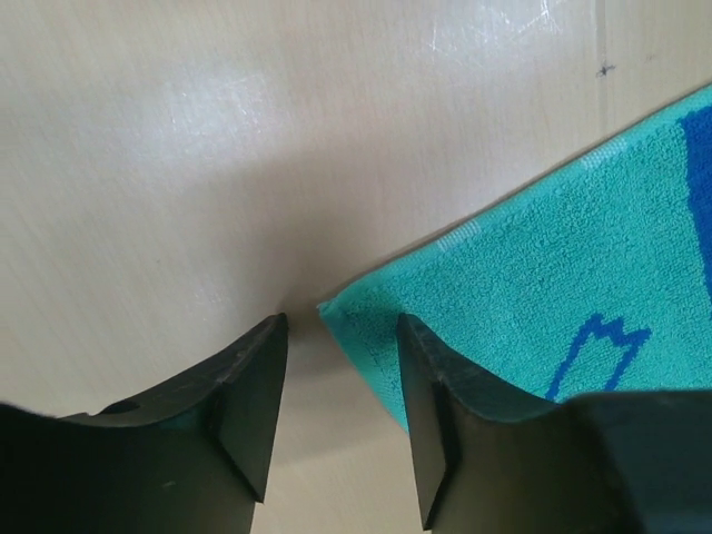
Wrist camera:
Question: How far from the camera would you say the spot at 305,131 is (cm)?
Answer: approx. 12.4 centimeters

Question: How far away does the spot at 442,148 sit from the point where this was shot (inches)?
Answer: approx. 5.1 inches

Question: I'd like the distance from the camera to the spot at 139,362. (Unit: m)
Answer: approx. 0.148 meters

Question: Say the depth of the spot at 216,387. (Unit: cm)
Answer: approx. 8.3 centimeters

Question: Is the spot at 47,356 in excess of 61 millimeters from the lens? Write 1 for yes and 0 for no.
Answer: 1

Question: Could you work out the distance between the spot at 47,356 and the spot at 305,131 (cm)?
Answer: approx. 11.4 centimeters

